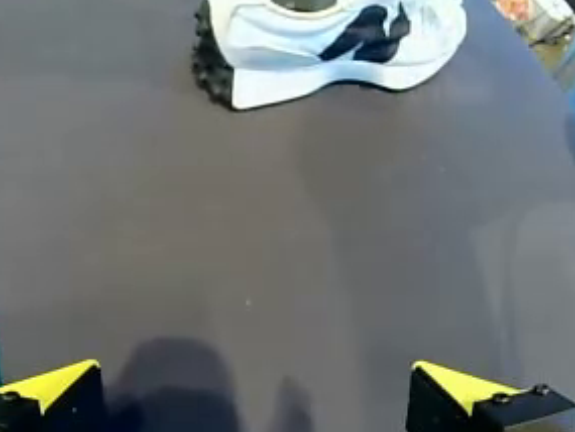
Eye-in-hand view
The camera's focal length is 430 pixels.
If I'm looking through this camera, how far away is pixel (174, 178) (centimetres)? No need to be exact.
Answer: 29 cm.
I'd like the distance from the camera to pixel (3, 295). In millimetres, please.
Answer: 229 mm.
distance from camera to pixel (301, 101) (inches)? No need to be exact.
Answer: 14 in.
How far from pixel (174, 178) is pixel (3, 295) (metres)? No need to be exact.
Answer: 0.15 m.
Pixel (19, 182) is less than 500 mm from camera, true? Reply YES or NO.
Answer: YES.
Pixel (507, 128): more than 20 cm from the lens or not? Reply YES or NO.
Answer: YES.
